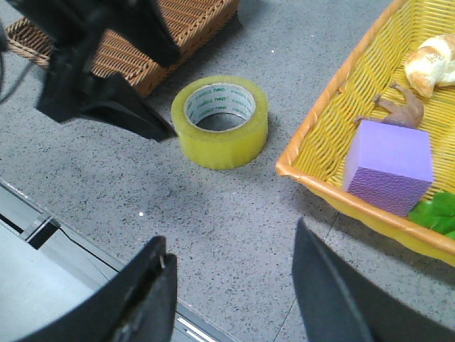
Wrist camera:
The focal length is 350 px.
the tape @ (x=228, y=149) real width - 10 centimeters
